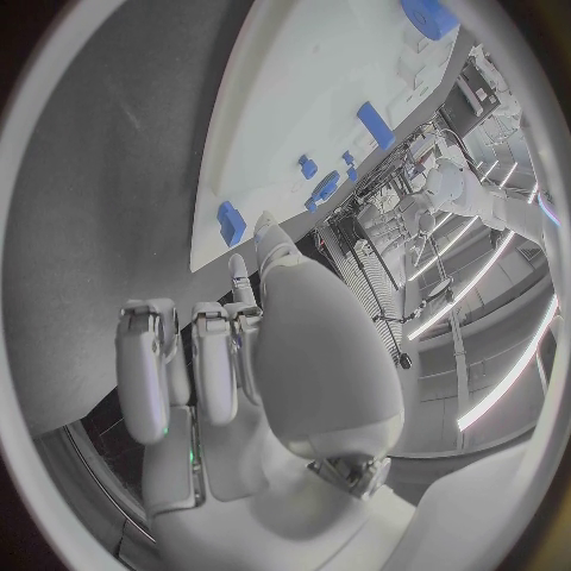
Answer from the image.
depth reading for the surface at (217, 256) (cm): 20.3
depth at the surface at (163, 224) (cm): 9.4
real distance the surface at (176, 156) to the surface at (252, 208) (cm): 10.8
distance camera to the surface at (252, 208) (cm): 16.9
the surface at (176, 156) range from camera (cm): 6.4
